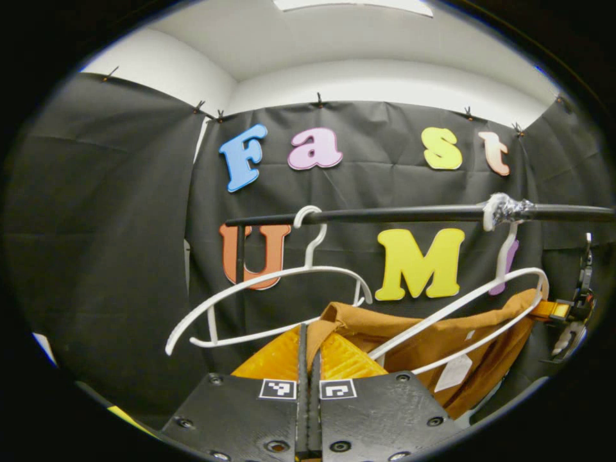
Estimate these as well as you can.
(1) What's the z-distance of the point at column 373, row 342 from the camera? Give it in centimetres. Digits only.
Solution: 14
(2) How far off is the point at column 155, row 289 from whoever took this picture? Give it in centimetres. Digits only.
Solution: 61
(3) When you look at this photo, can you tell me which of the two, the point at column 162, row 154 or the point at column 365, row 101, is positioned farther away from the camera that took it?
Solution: point at column 365, row 101
